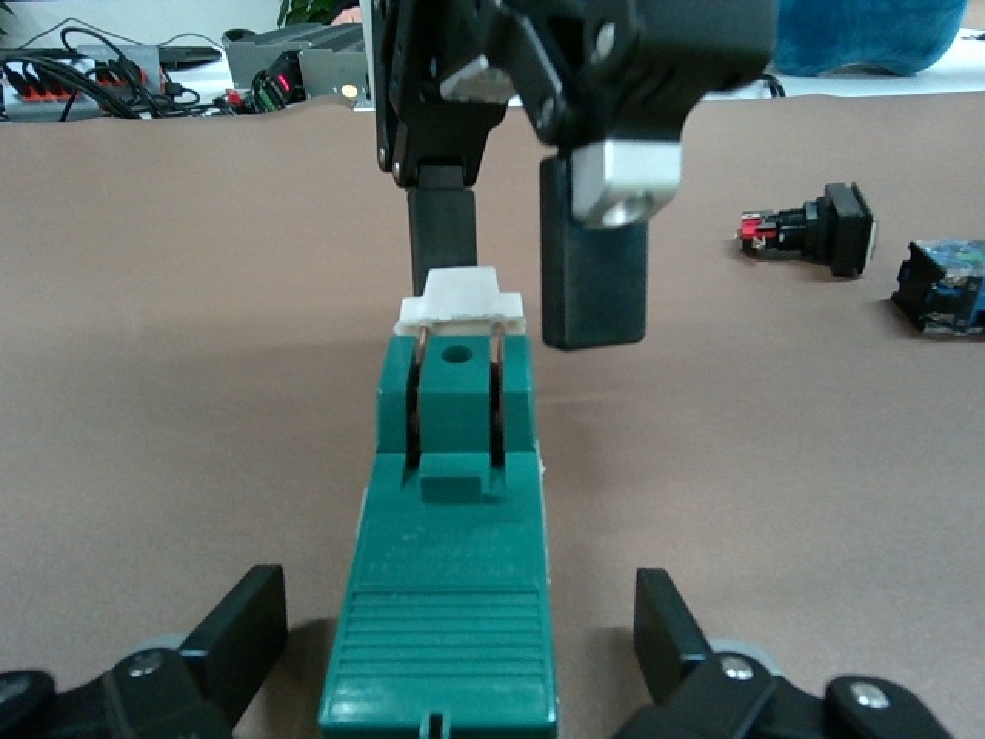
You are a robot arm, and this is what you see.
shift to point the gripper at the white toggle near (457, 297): 0 cm left; 8 cm up
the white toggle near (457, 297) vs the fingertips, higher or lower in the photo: higher
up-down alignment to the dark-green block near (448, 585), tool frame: 2 cm up
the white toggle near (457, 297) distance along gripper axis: 3 cm
